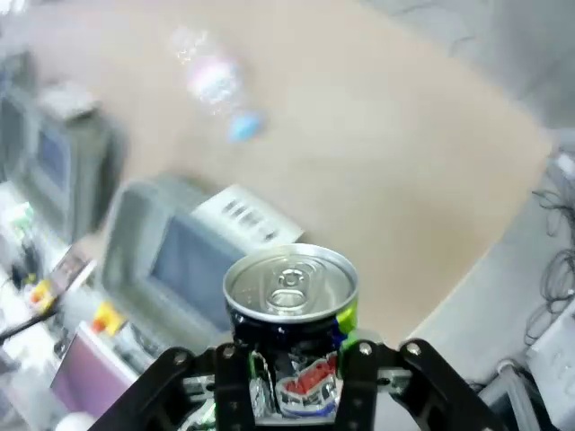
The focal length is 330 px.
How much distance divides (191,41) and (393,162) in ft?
1.016

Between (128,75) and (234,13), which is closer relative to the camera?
(234,13)

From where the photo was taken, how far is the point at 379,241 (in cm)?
37.5

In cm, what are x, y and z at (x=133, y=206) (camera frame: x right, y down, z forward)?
(-21.8, -2.1, 42.2)

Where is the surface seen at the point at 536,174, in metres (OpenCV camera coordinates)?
(0.289, -0.055, 0.294)

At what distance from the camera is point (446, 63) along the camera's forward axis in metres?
0.300

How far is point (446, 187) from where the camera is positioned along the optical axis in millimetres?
335

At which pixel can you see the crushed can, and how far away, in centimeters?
(291,293), 11.8 centimeters

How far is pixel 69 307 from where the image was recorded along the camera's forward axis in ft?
2.754

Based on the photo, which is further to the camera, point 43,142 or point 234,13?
point 43,142

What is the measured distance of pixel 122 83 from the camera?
0.434m

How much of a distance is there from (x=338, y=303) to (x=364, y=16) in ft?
1.114

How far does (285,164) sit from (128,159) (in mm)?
264

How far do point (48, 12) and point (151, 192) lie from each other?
1.878 ft

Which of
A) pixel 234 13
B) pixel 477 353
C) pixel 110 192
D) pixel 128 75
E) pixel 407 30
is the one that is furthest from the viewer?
pixel 477 353

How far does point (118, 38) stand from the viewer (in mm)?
417

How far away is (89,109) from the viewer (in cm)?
43.8

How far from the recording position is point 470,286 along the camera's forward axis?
3.818ft
